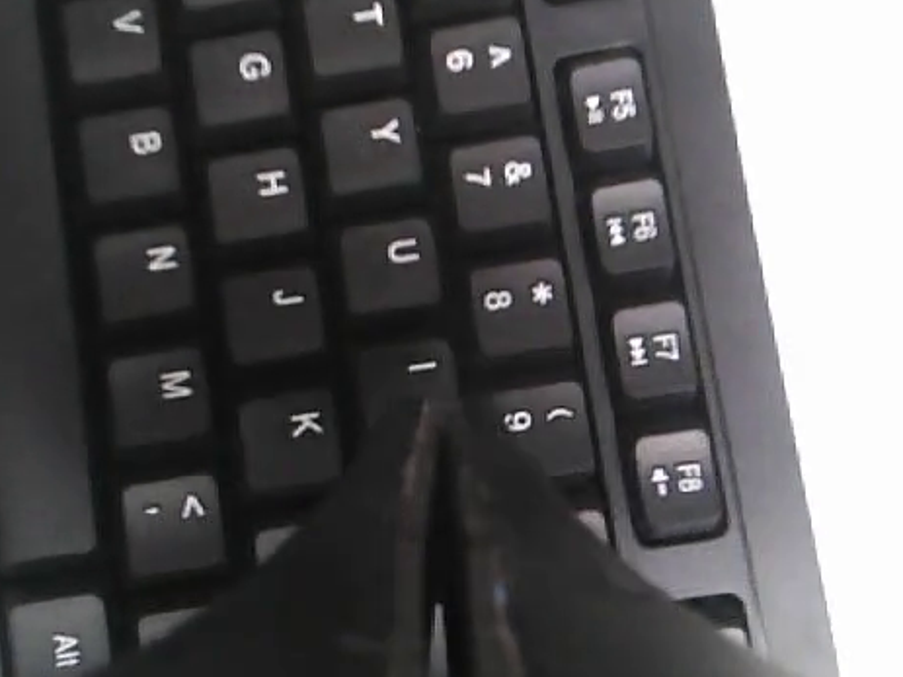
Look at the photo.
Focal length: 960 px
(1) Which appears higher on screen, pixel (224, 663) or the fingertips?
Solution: the fingertips
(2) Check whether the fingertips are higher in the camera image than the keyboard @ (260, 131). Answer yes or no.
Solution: no
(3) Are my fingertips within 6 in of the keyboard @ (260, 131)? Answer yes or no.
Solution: yes
